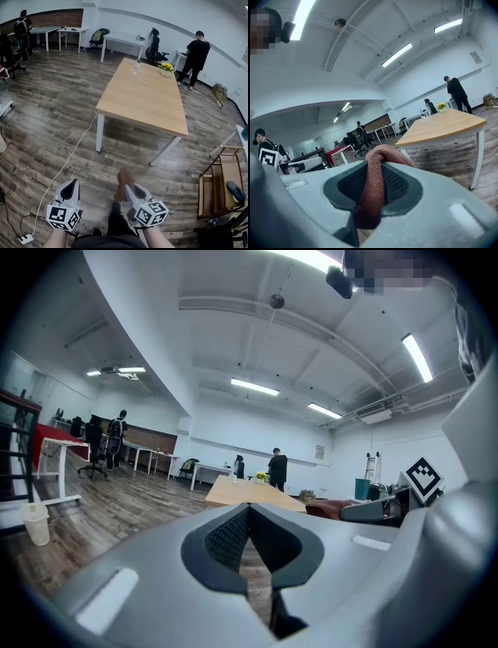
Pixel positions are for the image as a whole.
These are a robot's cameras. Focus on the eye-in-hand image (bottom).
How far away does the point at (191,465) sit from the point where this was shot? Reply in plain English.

Approximately 3.27 m.

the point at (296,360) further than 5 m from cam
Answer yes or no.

No

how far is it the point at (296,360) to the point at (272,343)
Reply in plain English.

The distance is about 0.67 m.

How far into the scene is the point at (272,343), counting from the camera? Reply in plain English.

About 1.92 m from the camera.

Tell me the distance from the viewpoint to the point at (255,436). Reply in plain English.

It's roughly 3.89 m from the lens.

